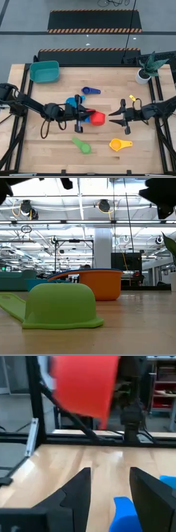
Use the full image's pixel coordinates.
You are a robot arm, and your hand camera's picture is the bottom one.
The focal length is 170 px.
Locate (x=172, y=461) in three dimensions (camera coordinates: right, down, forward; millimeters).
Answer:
(268, 55, 523)

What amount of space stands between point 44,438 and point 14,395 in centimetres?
589.5

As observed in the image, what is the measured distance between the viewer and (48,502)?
63 mm

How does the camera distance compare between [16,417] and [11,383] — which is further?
[11,383]

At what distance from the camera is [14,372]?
17.590ft

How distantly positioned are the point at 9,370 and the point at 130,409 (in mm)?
5798

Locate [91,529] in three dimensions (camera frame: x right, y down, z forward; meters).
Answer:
(0.007, 0.155, 0.304)

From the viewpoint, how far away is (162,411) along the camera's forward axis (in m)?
4.194

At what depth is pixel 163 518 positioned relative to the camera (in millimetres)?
63

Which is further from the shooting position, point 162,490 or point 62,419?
point 62,419

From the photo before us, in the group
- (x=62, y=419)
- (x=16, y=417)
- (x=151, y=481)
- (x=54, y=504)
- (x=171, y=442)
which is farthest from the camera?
(x=16, y=417)

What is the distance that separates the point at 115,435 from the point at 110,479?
28.6 centimetres

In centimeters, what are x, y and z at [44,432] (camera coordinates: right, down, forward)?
(-17.0, -4.3, 66.0)

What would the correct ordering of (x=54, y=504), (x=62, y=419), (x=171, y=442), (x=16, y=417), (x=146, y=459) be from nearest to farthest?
(x=54, y=504)
(x=146, y=459)
(x=171, y=442)
(x=62, y=419)
(x=16, y=417)

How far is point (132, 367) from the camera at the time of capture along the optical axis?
0.197 m

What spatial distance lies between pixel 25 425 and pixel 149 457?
138.57 inches

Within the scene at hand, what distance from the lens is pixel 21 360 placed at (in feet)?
17.215

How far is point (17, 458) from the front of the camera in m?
2.341

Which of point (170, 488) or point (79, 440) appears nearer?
point (170, 488)

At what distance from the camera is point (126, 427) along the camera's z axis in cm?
62.7

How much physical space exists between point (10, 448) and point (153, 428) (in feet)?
8.531

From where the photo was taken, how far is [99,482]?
1.418 feet

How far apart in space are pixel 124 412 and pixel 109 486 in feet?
0.949
